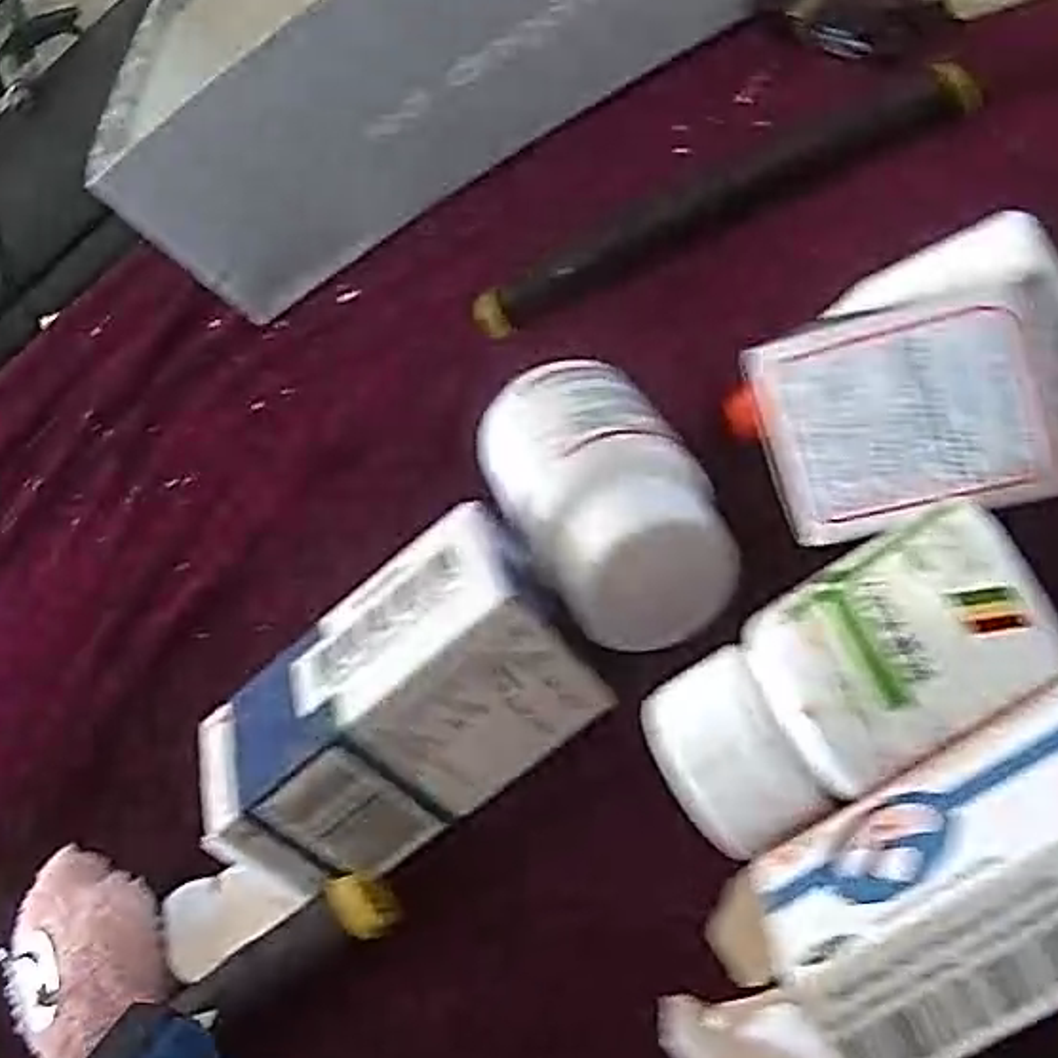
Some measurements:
Query: What's the grasp width for the white bottle at (895, 651)?
a: 3.0 cm
b: 5.2 cm
Result: a
Query: Please tell me the depth of the white bottle at (895, 651) as seen from the camera.
a: 34.0 cm
b: 16.4 cm
Result: b
Query: Report the longest visible dimension of the white bottle at (895, 651).
a: 9.7 cm
b: 23.6 cm
c: 15.1 cm
d: 6.2 cm
Result: d
